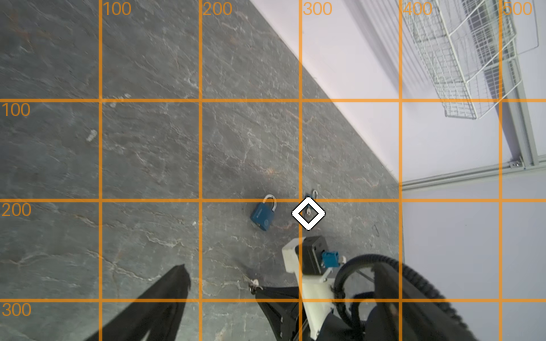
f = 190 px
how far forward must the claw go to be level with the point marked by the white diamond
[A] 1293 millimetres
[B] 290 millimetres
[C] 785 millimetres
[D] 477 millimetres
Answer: B
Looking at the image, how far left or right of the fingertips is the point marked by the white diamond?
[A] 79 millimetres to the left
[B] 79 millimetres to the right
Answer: B
